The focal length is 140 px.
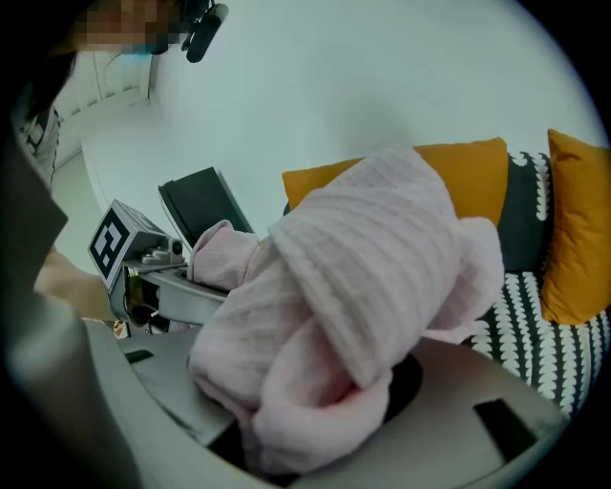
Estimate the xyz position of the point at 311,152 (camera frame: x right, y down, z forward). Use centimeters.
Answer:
(2.0, -30.8, 44.0)

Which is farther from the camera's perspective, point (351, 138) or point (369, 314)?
point (351, 138)

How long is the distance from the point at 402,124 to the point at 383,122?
0.158 ft

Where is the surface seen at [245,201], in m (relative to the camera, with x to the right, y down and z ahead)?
(-0.367, -0.254, 0.826)

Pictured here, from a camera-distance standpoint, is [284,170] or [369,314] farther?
[284,170]

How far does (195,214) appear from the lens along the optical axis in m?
0.740

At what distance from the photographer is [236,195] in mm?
851

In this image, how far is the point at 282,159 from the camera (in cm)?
52.2

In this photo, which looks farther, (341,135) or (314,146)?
(314,146)

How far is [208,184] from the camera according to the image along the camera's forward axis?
80.2 cm

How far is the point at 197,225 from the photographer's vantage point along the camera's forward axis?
2.458ft

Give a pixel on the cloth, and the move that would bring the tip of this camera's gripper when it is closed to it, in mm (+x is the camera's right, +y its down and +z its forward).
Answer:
(363,287), offset (34, -32, -44)

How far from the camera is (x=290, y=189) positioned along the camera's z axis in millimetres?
389

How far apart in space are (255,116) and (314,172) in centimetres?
42.9

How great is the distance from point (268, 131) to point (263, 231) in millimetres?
560

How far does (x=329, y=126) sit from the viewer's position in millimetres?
358

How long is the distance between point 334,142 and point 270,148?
0.941ft

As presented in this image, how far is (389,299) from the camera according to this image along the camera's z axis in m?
0.075
